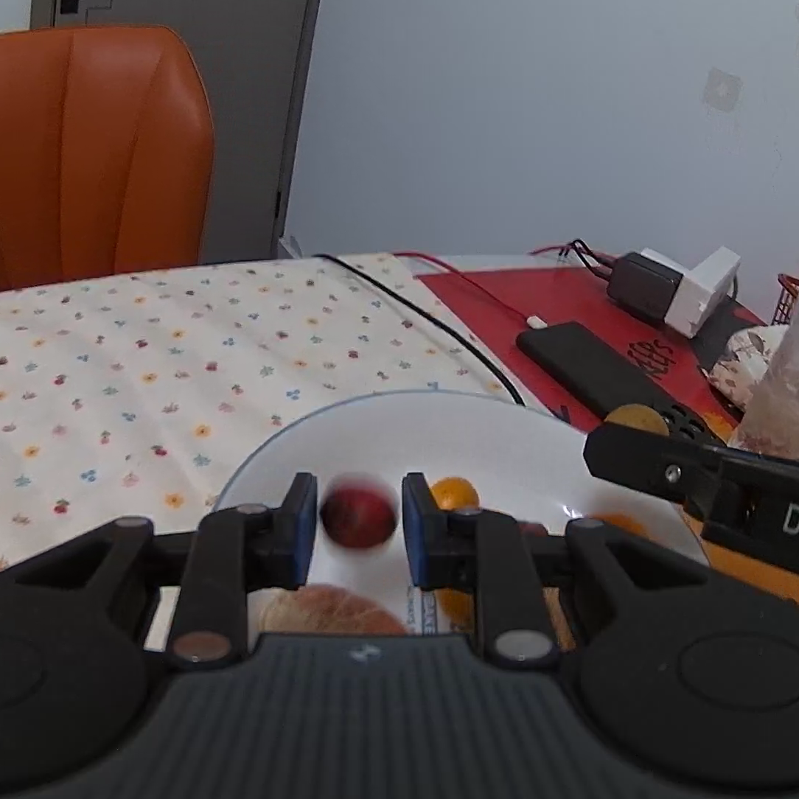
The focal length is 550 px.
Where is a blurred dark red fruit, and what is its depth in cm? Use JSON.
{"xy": [357, 517], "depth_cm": 14.1}
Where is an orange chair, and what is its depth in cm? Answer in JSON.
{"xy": [61, 159], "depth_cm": 70.4}
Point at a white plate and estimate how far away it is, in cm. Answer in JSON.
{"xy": [371, 432], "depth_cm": 24.1}
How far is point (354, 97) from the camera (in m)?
1.411
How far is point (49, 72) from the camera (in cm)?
64.1
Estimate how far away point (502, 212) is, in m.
1.019
